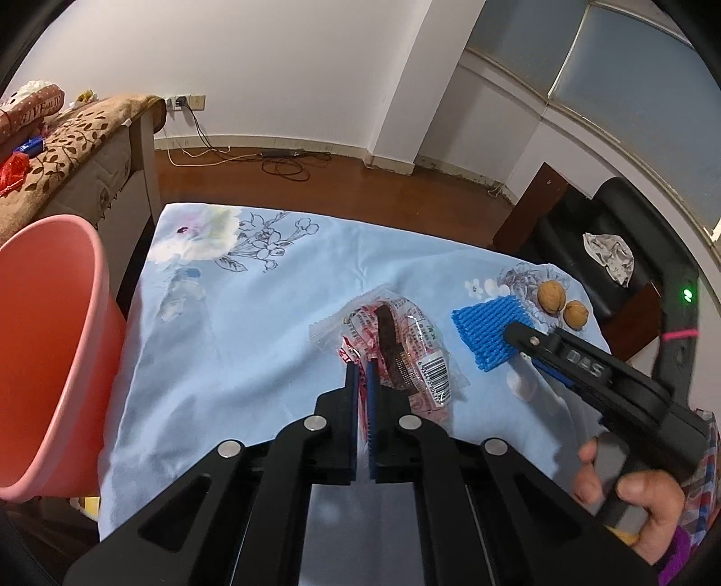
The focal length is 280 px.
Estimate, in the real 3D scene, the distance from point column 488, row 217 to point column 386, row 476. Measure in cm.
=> 190.4 centimetres
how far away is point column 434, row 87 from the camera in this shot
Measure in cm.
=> 115.8 centimetres
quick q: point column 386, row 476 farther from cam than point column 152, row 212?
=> no
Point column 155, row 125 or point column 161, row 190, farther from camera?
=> point column 161, row 190
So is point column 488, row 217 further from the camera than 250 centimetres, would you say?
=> no
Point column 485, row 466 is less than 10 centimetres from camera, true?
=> yes
